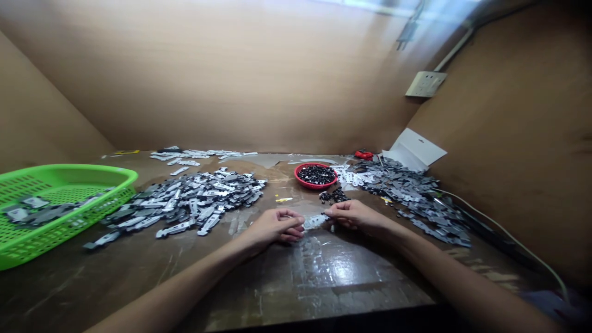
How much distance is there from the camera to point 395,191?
0.47 m

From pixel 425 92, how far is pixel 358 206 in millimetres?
579

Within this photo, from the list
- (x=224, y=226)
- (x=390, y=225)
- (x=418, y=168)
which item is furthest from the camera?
(x=418, y=168)

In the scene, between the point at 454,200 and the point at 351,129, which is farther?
the point at 351,129

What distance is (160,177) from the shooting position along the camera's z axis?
0.46 metres

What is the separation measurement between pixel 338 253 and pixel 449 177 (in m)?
0.48

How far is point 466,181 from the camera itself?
426 mm

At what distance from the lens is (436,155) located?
1.639ft

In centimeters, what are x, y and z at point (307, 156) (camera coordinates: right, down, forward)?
(3.6, -5.2, 67.7)

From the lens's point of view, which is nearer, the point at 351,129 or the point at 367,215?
the point at 367,215

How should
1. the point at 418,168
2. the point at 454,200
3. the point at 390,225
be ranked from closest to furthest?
the point at 390,225 → the point at 454,200 → the point at 418,168

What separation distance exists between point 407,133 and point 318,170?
45.7 centimetres

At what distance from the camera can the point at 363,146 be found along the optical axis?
69.1 centimetres

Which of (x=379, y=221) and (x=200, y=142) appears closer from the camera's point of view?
(x=379, y=221)

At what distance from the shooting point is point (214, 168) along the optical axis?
1.731 feet

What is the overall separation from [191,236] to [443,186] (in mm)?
730

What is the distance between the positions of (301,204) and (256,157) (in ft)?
1.16

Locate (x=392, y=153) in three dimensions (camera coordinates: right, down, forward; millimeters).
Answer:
(429, -74, 669)

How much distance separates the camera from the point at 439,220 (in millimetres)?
370

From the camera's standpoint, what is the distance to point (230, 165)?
0.55 metres

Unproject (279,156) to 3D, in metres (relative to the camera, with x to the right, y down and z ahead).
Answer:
(-0.089, -0.053, 0.649)

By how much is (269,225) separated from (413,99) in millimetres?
745

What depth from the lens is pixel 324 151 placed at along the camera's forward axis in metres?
0.69
